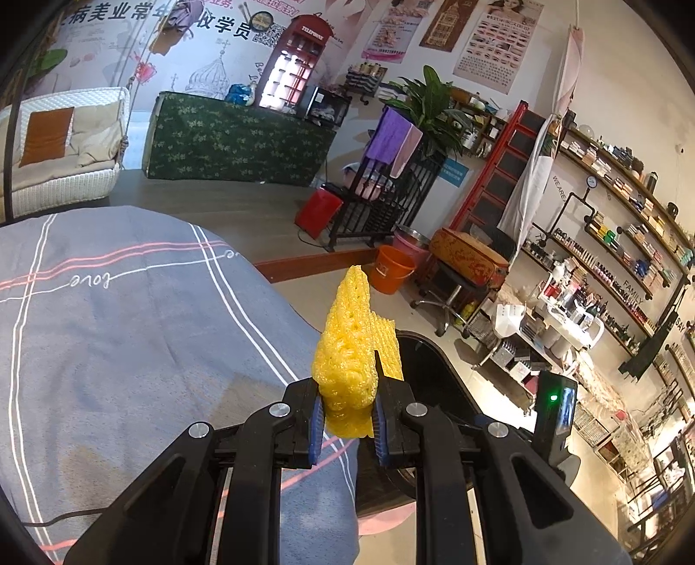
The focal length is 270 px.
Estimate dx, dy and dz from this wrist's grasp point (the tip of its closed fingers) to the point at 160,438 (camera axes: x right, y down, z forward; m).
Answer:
(-0.145, 0.077, 0.013)

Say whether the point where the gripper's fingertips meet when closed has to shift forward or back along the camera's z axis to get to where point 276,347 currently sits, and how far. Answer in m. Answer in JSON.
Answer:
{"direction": "forward", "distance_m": 0.142}

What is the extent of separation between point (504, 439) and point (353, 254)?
1818mm

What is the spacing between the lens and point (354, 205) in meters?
1.632

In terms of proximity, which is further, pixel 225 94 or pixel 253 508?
pixel 225 94

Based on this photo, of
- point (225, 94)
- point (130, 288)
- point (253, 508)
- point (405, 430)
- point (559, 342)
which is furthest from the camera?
point (225, 94)

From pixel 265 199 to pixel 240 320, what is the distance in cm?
198.4

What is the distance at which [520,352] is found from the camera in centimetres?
136.0

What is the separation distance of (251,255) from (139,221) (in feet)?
3.210

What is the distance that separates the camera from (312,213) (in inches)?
68.97

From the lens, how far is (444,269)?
1.617 metres

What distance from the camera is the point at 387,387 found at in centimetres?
8.7

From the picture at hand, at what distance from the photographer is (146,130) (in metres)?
1.463

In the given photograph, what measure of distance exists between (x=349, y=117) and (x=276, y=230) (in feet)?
5.921

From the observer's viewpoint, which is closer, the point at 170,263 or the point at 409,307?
the point at 170,263

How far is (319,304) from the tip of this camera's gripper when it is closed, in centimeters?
132.4

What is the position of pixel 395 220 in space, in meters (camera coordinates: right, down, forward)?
(0.395, -0.609, 2.184)

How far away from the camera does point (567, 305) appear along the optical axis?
3.915 ft

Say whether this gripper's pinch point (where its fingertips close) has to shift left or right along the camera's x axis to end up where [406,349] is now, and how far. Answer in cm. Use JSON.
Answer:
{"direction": "right", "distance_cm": 10.7}

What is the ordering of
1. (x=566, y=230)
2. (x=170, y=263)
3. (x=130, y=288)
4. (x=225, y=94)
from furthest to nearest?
(x=225, y=94)
(x=566, y=230)
(x=170, y=263)
(x=130, y=288)

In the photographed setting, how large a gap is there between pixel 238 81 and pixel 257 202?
1.350m

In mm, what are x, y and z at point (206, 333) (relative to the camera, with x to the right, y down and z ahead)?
(-152, 44, 256)

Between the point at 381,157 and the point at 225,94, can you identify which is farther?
the point at 225,94

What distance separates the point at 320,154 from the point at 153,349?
2880mm

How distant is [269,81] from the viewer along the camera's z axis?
1949mm

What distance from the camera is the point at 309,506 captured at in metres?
0.152

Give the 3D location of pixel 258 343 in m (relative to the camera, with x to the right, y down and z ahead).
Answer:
(-0.096, 0.053, 0.269)
